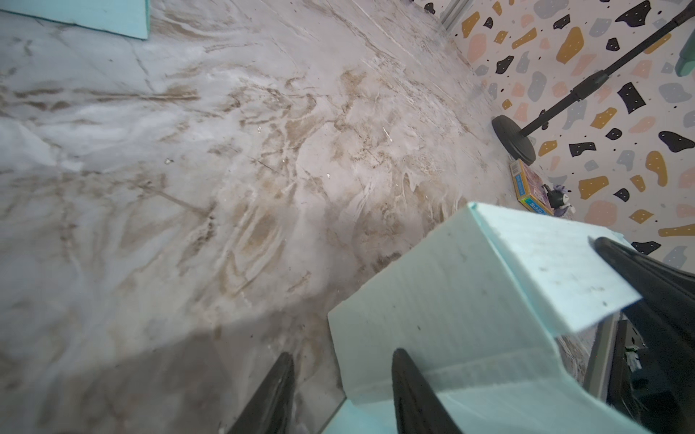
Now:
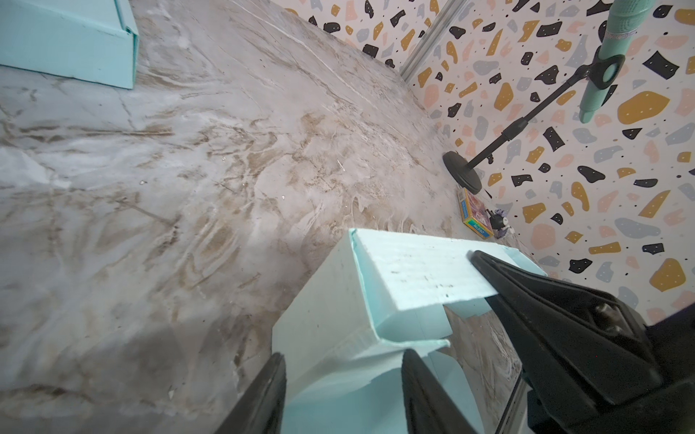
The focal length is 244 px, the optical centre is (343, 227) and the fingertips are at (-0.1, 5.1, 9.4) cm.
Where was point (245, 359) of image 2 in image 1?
[301, 381]
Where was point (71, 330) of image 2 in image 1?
[97, 358]
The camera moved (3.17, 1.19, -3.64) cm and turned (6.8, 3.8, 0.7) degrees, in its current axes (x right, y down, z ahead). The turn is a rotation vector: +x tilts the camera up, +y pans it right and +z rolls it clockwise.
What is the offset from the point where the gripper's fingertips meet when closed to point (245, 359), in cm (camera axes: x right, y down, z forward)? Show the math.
Same point in image 1: (301, 381)
Lens distortion: small
Without the rotation = (301, 381) rotated by (-6.8, -3.8, -0.7) degrees = (282, 428)
Shift in y = 428 - 359 = 69 px
Pixels from centre = 428 - 227 = 201 px
Depth = (focal length * move down - pixels from centre * move ahead) / shift = (244 * 1.19 - 201 * (-3.64)) / 69 = (290.36 - (-731.64)) / 69 = 1022 / 69 = 14.8 cm
Right of the camera ~ -5.9 cm
Down from the camera ~ 7.4 cm
Offset = (right, down, depth) - fingertips = (-5.9, 7.4, 14.8) - (-0.1, 5.1, 9.4) = (-5.8, 2.3, 5.4) cm
Is that point where the fingertips would close? no
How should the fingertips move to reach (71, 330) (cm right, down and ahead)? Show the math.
Same point in image 1: (97, 358)
Lens distortion: small
Without the rotation = (97, 358) rotated by (-6.8, -3.8, -0.7) degrees = (42, 414)
Shift in y = 414 - 330 = 84 px
Pixels from centre = 414 - 227 = 187 px
Depth = (focal length * move down - pixels from centre * move ahead) / shift = (244 * 1.19 - 187 * (-3.64)) / 84 = (290.36 - (-680.68)) / 84 = 971.04 / 84 = 11.6 cm
Right of the camera ~ -12.9 cm
Down from the camera ~ 4.5 cm
Offset = (right, down, depth) - fingertips = (-12.9, 4.5, 11.6) - (-0.1, 5.1, 9.4) = (-12.8, -0.6, 2.2) cm
Is that point where the fingertips would close? no
